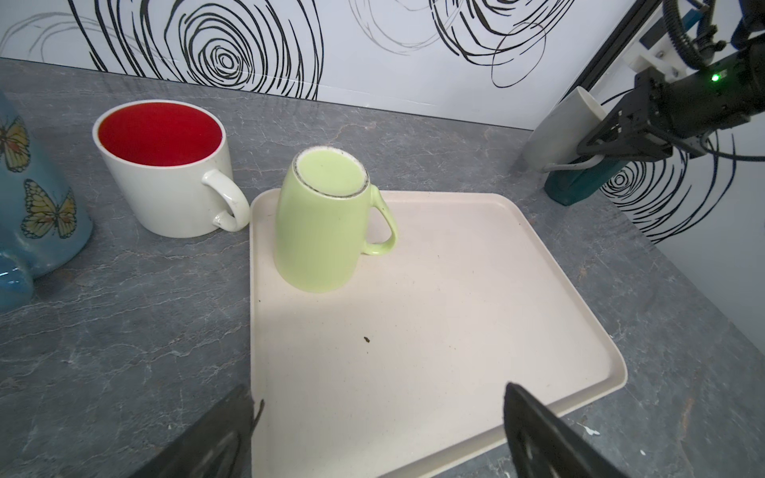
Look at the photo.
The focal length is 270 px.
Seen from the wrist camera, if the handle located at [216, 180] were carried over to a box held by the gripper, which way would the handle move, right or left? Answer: right
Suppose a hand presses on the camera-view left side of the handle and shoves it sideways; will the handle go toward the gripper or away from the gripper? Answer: toward the gripper
